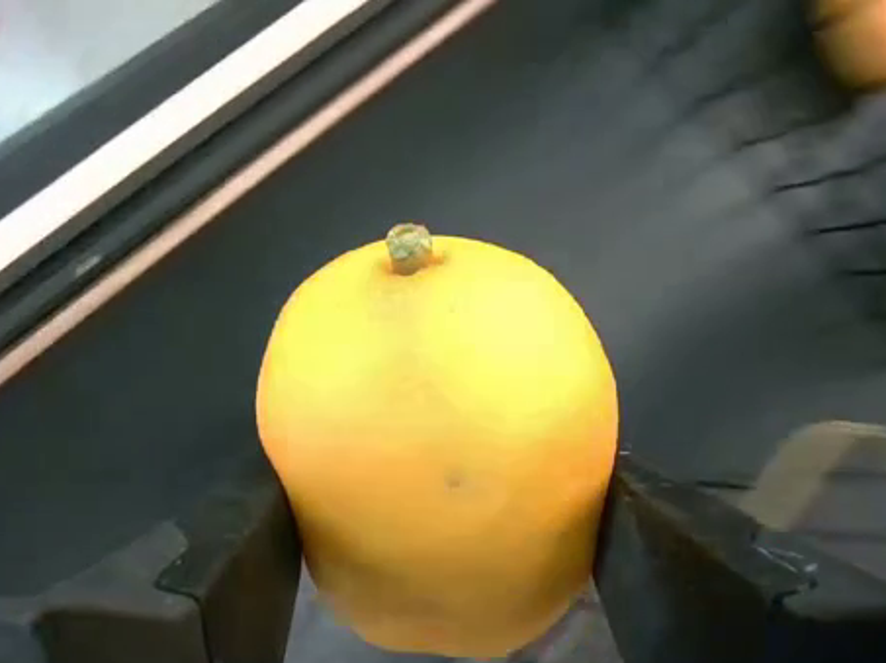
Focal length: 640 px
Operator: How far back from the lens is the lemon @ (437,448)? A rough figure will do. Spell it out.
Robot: Eight centimetres
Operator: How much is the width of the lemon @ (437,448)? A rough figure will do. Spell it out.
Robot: Five centimetres
